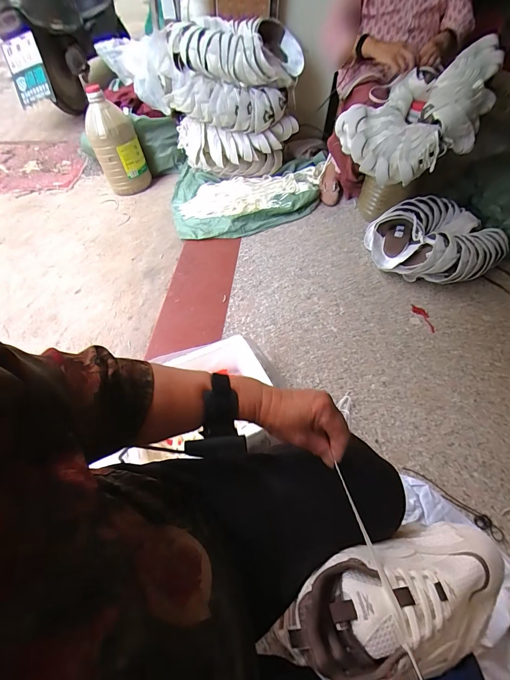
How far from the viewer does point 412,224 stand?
1183 millimetres

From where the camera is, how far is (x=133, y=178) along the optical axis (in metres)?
1.627

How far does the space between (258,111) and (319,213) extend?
0.450 m

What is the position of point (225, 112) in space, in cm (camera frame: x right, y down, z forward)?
(-11.0, -84.7, 126.3)

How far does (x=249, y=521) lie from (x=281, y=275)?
3.160ft

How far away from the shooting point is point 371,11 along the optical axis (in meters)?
1.092

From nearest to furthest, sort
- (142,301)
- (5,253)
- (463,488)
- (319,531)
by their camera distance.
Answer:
(319,531) → (463,488) → (142,301) → (5,253)

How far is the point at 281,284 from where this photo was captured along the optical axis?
1.204 metres

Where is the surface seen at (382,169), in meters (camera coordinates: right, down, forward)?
(0.402, -0.535, 1.065)

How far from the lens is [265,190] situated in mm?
1464

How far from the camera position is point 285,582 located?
0.368 metres

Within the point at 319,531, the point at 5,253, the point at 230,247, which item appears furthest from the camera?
the point at 5,253

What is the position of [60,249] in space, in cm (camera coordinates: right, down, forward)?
(-81.8, -38.0, 142.9)

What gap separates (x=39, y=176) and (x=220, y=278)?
1.561m

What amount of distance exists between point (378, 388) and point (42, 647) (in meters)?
0.934

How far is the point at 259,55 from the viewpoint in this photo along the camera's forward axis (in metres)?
1.136

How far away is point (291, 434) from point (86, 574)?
0.232m

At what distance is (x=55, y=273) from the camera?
52.77 inches

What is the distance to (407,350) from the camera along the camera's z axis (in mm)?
1054

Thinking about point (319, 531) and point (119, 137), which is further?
point (119, 137)

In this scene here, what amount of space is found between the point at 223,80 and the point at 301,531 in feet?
4.640

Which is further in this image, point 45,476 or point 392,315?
point 392,315

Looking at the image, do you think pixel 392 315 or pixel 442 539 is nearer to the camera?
pixel 442 539
